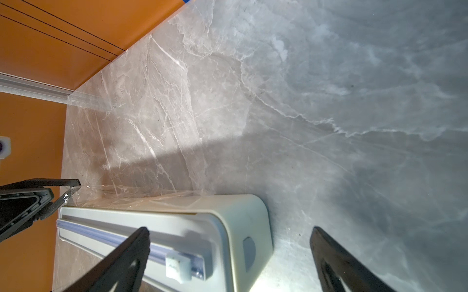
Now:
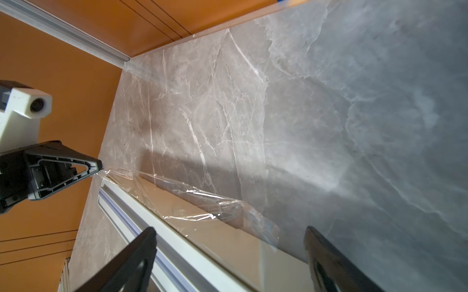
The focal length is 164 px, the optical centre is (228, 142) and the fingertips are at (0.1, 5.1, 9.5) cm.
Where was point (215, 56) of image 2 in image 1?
[145, 61]
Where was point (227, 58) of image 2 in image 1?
[154, 59]
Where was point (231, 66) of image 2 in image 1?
[159, 65]
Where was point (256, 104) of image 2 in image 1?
[183, 88]
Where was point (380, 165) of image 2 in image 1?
[265, 98]
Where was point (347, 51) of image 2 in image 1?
[231, 25]
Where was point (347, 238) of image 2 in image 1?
[259, 161]
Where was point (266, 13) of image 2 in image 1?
[176, 13]
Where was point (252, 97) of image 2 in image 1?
[179, 84]
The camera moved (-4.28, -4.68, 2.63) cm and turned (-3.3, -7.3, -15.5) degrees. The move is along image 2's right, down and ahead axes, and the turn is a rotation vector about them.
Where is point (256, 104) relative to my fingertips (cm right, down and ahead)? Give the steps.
Same point in image 1: (183, 88)
Lens distortion: small
With the camera's turn undone = (183, 88) rotated by (3.3, 7.3, 15.5) degrees = (221, 71)
Parallax in x = 221 − 256 = -35 px
Pixels from centre = 221 − 228 = -7 px
Depth = (focal length × move right − pixels from centre × move ahead) ÷ parallax = (164 × (-4.28) − (-7) × 2.63) ÷ (-35) = (-701.92 − (-18.41)) ÷ (-35) = -683.51 ÷ (-35) = 19.5 cm
Right of the camera ≈ 3.3 cm
Down from the camera ≈ -4.3 cm
From the fingertips = (right, down, depth) − fingertips = (3.3, -4.3, 19.5) − (0.1, 5.1, 9.5) = (3.2, -9.4, 10.0) cm
Between the fingers? no
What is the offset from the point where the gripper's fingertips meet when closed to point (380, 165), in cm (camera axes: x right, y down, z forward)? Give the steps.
Same point in image 1: (265, 98)
Lens distortion: small
With the camera's turn undone = (265, 98) rotated by (3.3, 7.3, 15.5) degrees = (301, 101)
Parallax in x = 301 − 380 = -79 px
Pixels from centre = 301 − 228 = 73 px
Depth = (focal length × move right − pixels from centre × move ahead) ÷ parallax = (164 × (-4.28) − 73 × 2.63) ÷ (-79) = (-701.92 − 191.99) ÷ (-79) = -893.91 ÷ (-79) = 11.3 cm
Right of the camera = (x − centre x) × depth ÷ focal length = (380 − 228) × 11.3 ÷ 164 = 10.5 cm
Down from the camera = (y − centre y) × depth ÷ focal length = (165 − 142) × 11.3 ÷ 164 = 1.6 cm
From the fingertips = (right, down, depth) − fingertips = (10.5, 1.6, 11.3) − (0.1, 5.1, 9.5) = (10.4, -3.5, 1.8) cm
Between the fingers? no
